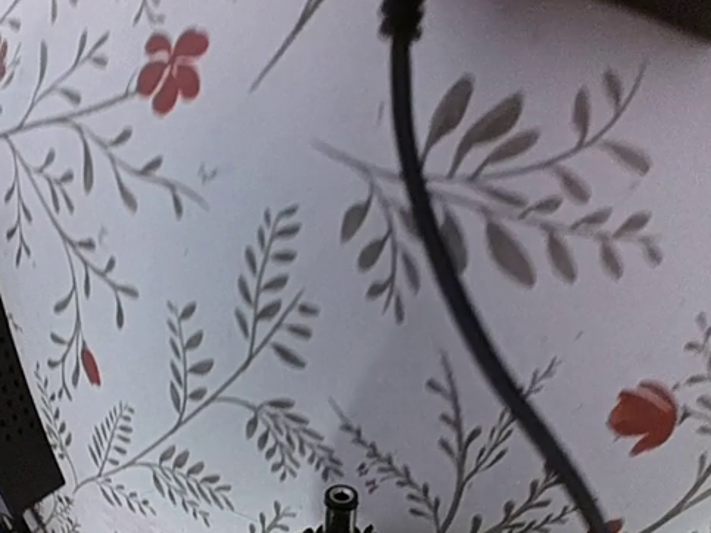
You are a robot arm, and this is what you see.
The photo places point (568, 181) at a depth of 6.6 cm.
A string stretched from point (568, 181) to point (396, 327) would measure 3.6 cm.
The range from the camera to point (513, 221) is 7.1 cm.
